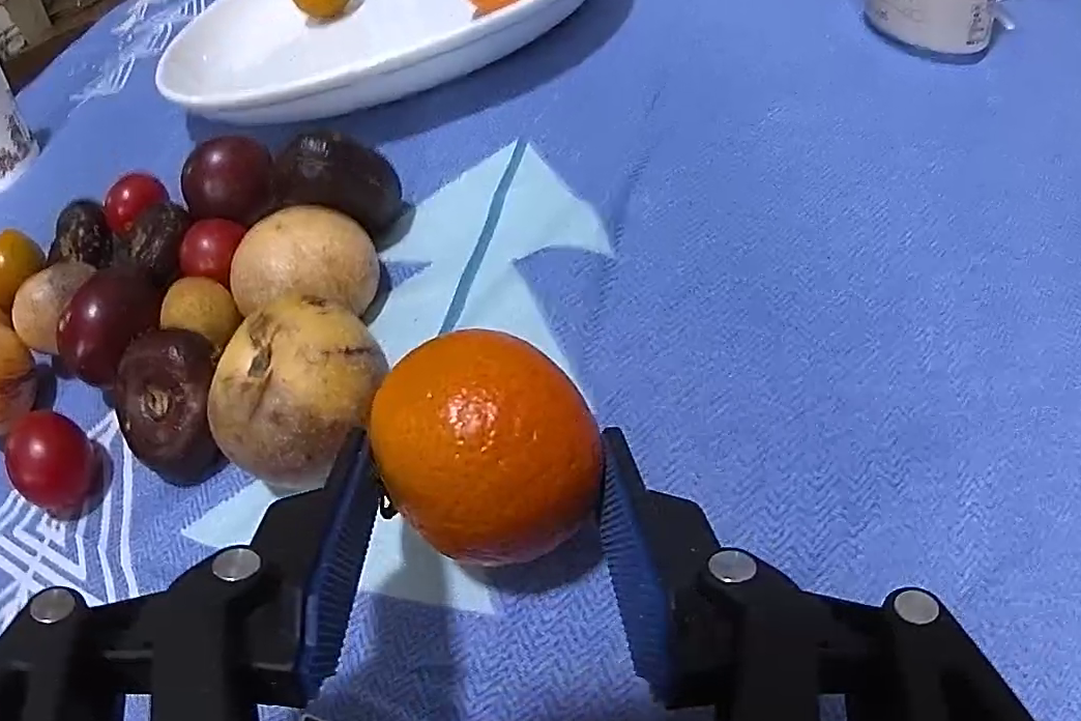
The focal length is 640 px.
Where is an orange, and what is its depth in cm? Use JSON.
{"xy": [480, 435], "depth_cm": 9.9}
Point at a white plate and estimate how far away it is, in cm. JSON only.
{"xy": [251, 61], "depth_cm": 33.8}
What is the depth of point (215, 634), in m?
0.060
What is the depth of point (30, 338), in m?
0.187
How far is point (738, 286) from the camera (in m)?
0.164
